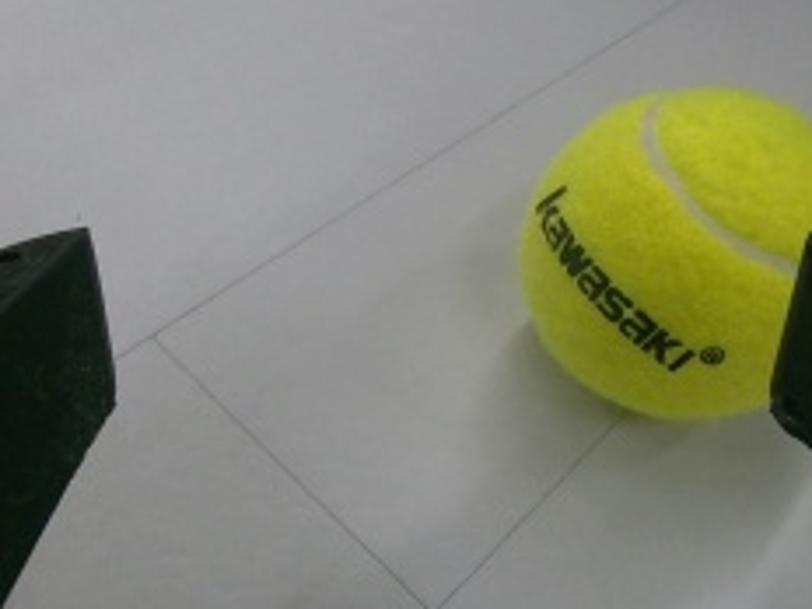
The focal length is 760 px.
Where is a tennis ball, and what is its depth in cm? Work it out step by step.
Pixel: (687, 194)
Endpoints: (593, 390), (768, 99)
Span in the image = √((768 − 593)² + (390 − 99)²) = 340 px
Real span ≈ 6.2 cm
Distance = focal length × real span ÷ span in the image = 760 × 6.2 ÷ 340 = 13.9 cm
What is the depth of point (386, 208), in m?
0.204
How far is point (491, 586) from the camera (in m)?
0.136
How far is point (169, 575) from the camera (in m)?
0.135
